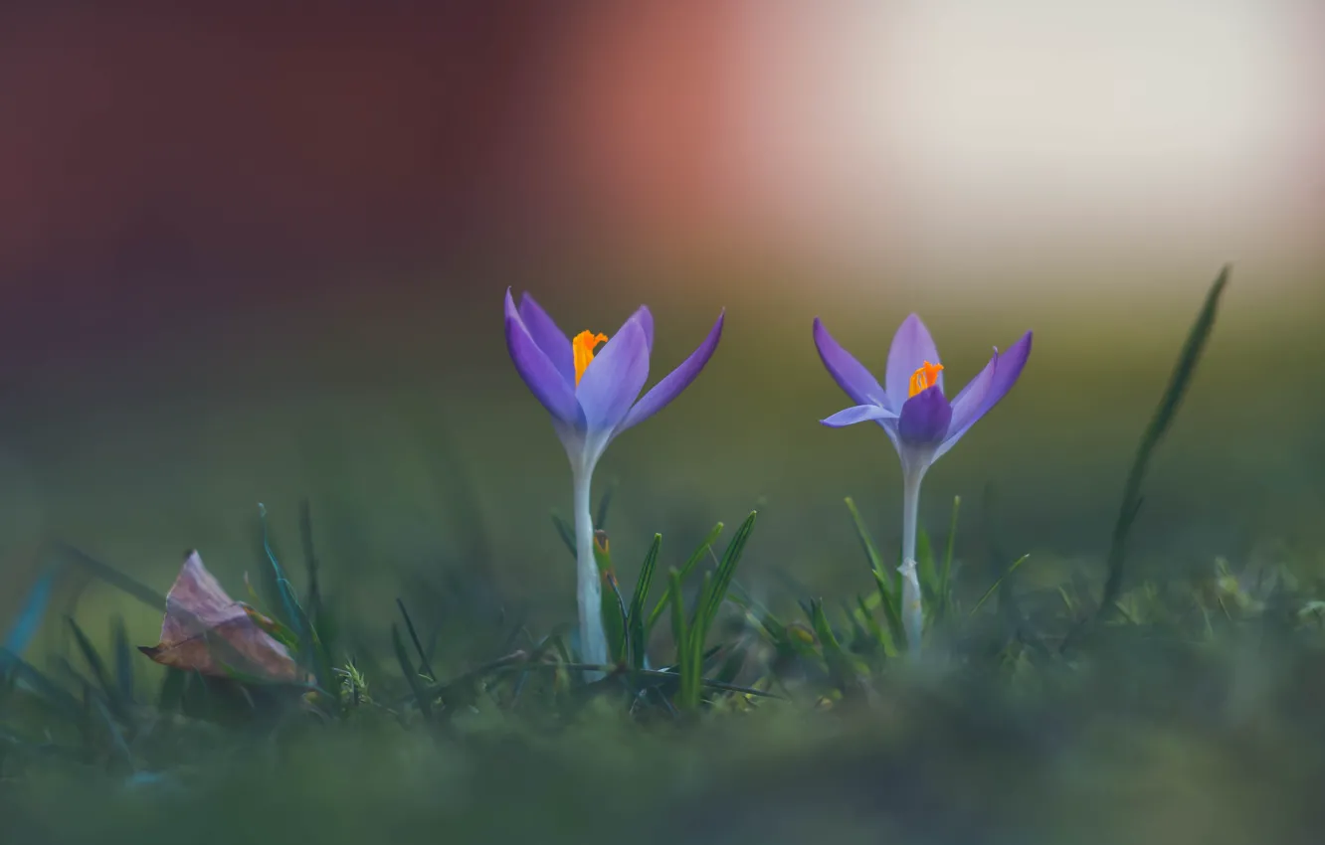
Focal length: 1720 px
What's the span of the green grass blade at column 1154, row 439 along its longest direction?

About 0.099 metres, I think.

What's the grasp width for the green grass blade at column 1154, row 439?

That'd be about 0.004 metres.

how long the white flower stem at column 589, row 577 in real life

Approximately 0.049 metres.

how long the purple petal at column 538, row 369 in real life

Probably 0.035 metres.

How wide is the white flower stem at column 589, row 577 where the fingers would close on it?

Just about 0.005 metres.

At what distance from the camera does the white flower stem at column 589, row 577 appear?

Looks like 0.402 metres.

